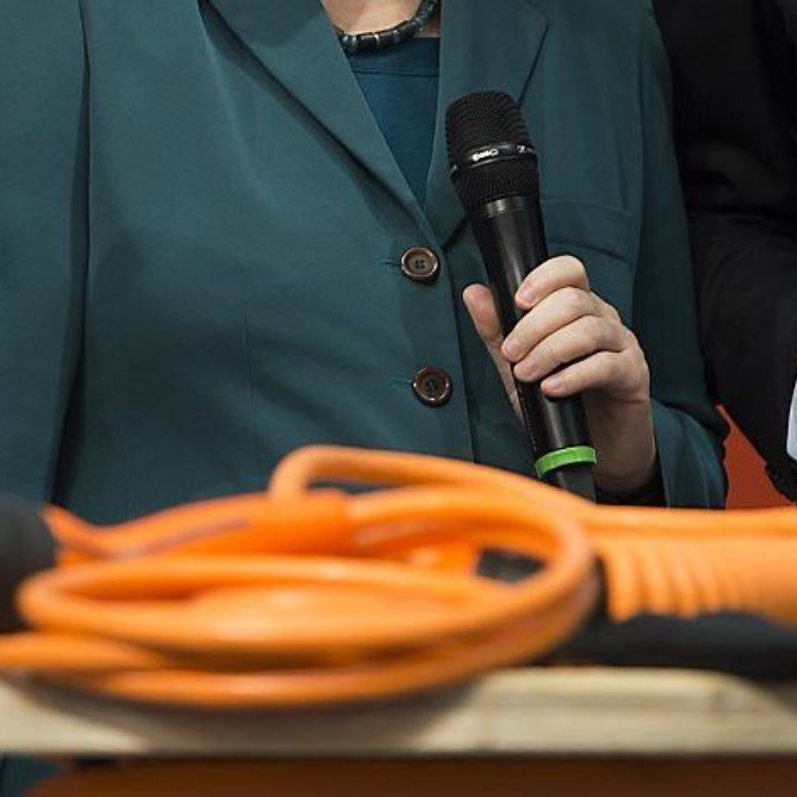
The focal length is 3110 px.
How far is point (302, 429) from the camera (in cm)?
182.5
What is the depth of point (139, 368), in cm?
179.5
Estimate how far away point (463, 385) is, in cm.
187.8
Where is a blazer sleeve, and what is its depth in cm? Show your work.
Location: (672, 309)
Endpoints: (648, 21), (692, 506)
Size in the image = sqrt((692 - 648)^2 + (506 - 21)^2) = 487 px
Real size: about 32.7 cm
Depth = focal length * real size / size in the image = 3110 * 32.7 / 487 = 208.8 cm
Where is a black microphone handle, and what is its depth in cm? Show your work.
Location: (506, 275)
Endpoints: (499, 200), (574, 492)
Size in the image = sqrt((574 - 499)^2 + (492 - 200)^2) = 301 px
Real size: about 16.7 cm
Depth = focal length * real size / size in the image = 3110 * 16.7 / 301 = 172.5 cm
